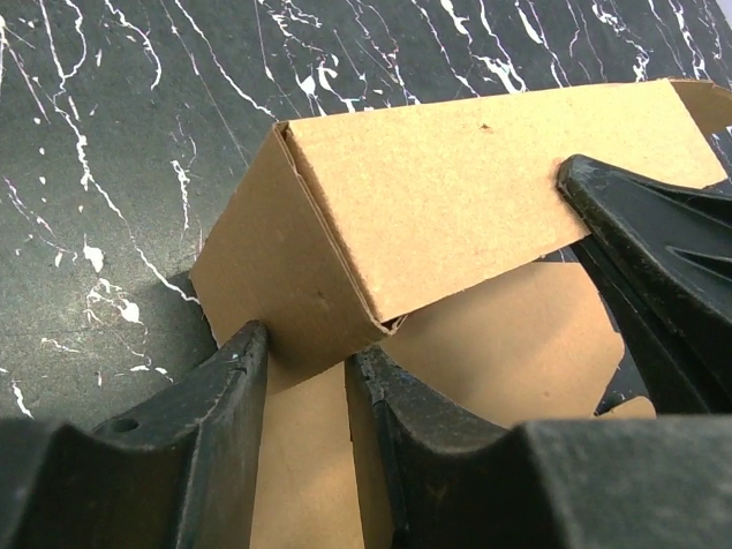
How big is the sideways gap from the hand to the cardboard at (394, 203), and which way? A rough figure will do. About 2 centimetres to the right, I think.
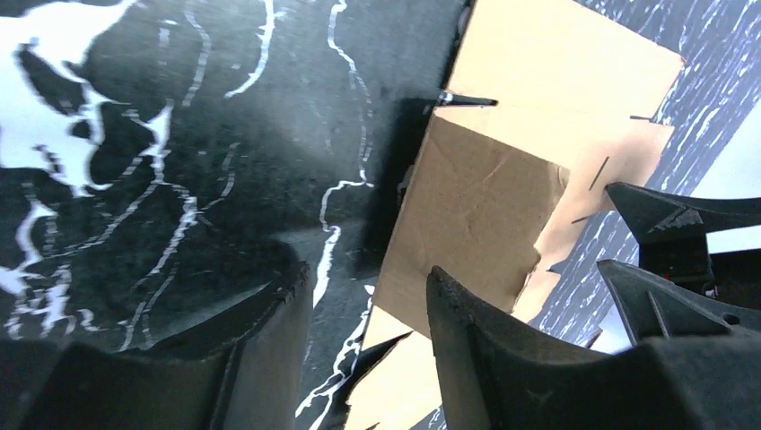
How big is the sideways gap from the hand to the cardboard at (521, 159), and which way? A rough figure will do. About 5 centimetres to the right, I think.
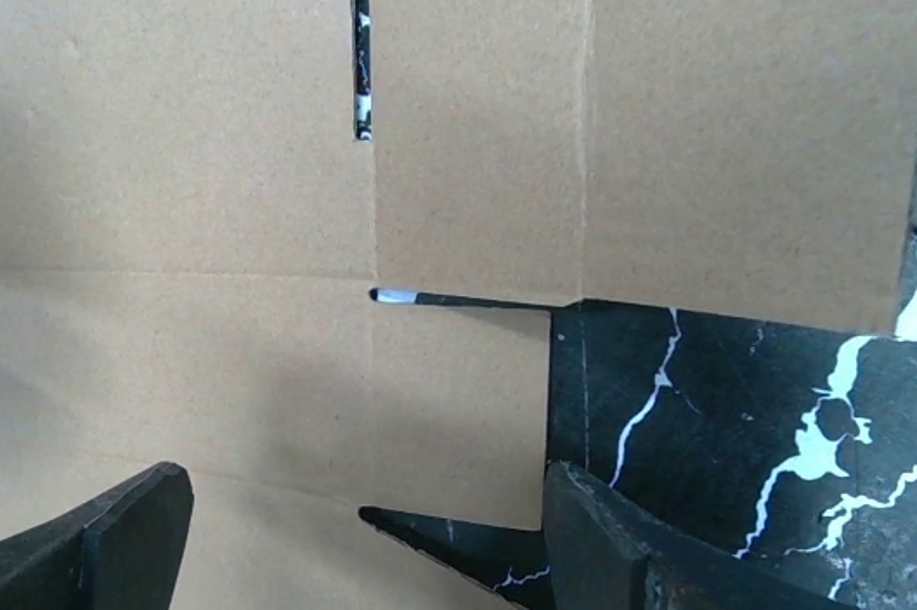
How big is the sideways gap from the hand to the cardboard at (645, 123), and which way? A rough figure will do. About 5 centimetres to the right, I think.
